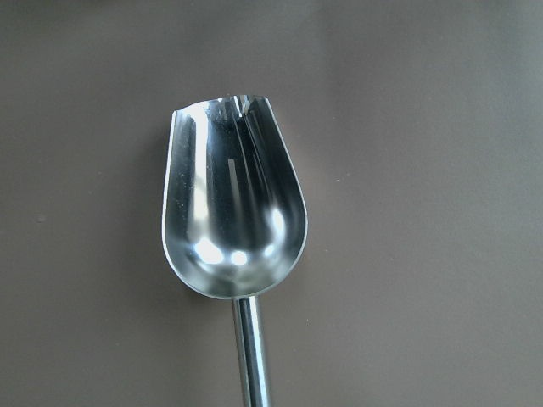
Point (261, 339) sits 29.9 centimetres from the camera.
Point (477, 179) sits 28.9 centimetres from the camera.
Point (527, 281) sits 28.6 centimetres from the camera.
Point (453, 314) sits 29.0 centimetres from the camera.
Point (432, 136) sits 29.2 centimetres from the camera.
Point (265, 13) sits 30.3 centimetres from the camera.
The real-world distance between point (527, 281) and point (453, 314) is approximately 5.8 centimetres.
Point (261, 339) and point (432, 136) are 20.0 centimetres apart.
